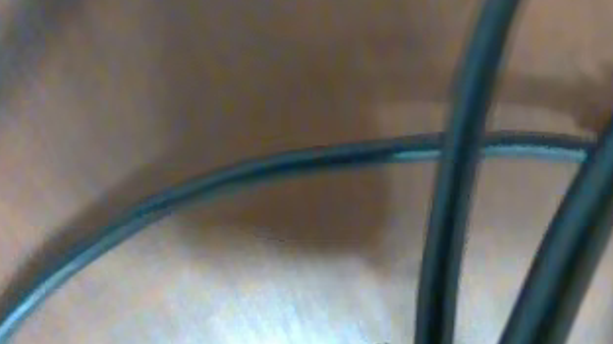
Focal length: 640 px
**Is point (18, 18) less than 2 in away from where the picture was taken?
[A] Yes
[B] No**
[B]

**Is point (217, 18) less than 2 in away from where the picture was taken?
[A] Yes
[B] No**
[B]

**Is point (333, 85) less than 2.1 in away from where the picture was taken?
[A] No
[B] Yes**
[A]

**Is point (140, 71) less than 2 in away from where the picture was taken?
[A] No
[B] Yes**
[A]

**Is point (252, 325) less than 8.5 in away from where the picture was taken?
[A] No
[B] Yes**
[B]

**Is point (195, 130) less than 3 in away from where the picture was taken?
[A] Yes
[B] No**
[B]

